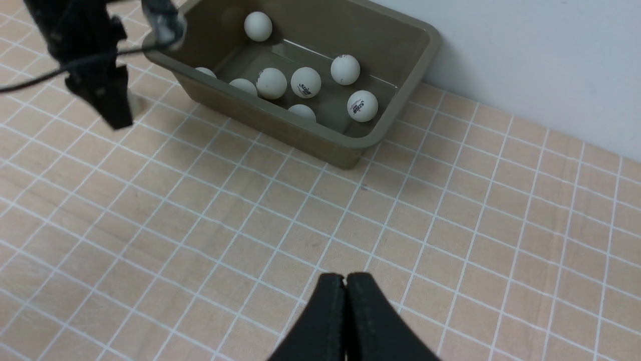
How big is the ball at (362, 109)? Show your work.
Physical size ≈ 3.9 cm
Opposite edges: (362, 90), (362, 122)
Size in pixels = 122 - 90 = 32 px
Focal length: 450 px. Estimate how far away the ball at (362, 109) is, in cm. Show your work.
Depth = focal length × physical size / size in pixels = 450 × 3.9 / 32 = 54.8 cm
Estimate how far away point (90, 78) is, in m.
0.392
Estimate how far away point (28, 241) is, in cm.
48.3
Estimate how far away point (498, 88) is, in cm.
60.3
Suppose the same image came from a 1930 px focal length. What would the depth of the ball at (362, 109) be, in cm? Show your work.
Depth = focal length × physical size / size in pixels = 1930 × 3.9 / 32 = 235.2 cm
